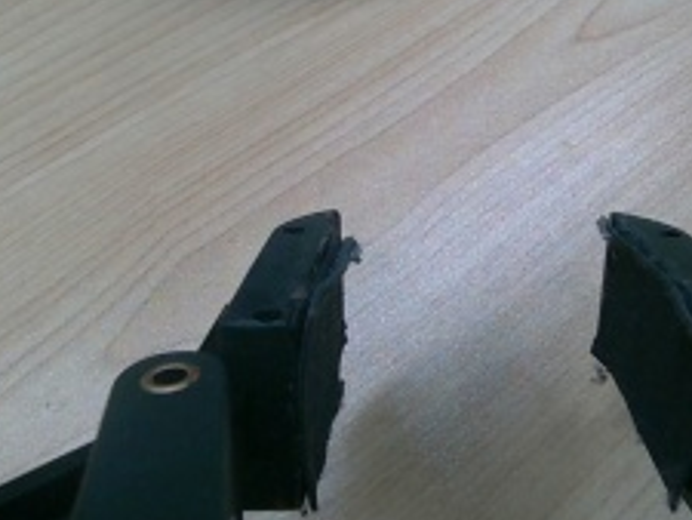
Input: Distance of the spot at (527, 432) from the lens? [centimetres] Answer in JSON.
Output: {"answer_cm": 11.3}
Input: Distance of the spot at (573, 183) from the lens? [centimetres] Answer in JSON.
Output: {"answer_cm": 13.7}
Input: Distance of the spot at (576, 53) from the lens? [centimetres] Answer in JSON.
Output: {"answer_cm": 15.5}
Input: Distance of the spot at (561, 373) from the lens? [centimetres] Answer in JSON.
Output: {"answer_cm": 11.7}
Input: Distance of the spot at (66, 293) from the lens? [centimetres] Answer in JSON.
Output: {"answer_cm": 14.1}
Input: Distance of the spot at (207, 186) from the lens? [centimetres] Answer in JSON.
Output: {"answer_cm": 15.0}
